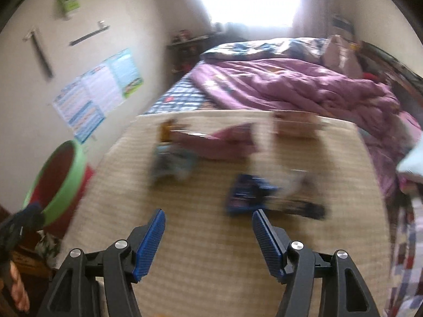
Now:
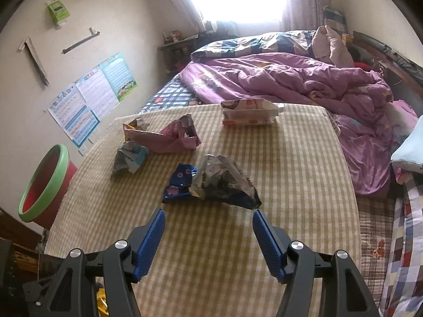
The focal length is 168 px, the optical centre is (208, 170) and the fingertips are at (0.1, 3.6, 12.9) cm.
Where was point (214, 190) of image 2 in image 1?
[288, 203]
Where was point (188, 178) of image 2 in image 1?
[255, 189]
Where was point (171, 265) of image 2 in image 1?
[240, 280]
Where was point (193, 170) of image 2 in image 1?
[260, 181]
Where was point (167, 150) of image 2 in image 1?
[220, 156]
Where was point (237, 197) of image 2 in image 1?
[309, 209]
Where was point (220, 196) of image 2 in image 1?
[292, 209]
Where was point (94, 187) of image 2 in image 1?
[124, 194]
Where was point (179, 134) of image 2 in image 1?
[238, 141]
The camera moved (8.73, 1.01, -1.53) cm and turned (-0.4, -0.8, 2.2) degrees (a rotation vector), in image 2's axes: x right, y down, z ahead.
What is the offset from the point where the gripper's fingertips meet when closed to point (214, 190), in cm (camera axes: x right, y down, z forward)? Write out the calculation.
In image 1: (288, 203)
Lens distortion: too large to triangulate
Depth ≈ 18.0 cm
Right of the camera = (x - centre x) × depth / focal length = (214 - 208) × 18.0 / 168 = 0.6 cm
Down from the camera = (y - centre y) × depth / focal length = (190 - 170) × 18.0 / 168 = 2.1 cm
Offset = (right, down, depth) - fingertips = (0.6, 2.1, 18.0) - (0.1, 3.6, 12.9) = (0.5, -1.5, 5.1) cm
Between the fingers? no
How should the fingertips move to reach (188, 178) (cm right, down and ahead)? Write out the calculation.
In image 1: (255, 189)
Lens distortion: small
Corrected for the turn = (255, 189) rotated by (0.4, 0.8, -2.2) degrees = (258, 186)
Shift in x = 258 - 188 = 70 px
Pixels from centre = 258 - 208 = 50 px
Depth = (focal length × move right - pixels from centre × move ahead) / shift = (168 × 8.73 - 50 × (-1.53)) / 70 = (1466.64 - (-76.5)) / 70 = 1543.14 / 70 = 22.0 cm
Right of the camera = (x - centre x) × depth / focal length = (188 - 208) × 22.0 / 168 = -2.6 cm
Down from the camera = (y - centre y) × depth / focal length = (178 - 170) × 22.0 / 168 = 1.0 cm
Offset = (right, down, depth) - fingertips = (-2.6, 1.0, 22.0) - (0.1, 3.6, 12.9) = (-2.7, -2.6, 9.1) cm
Between the fingers? no
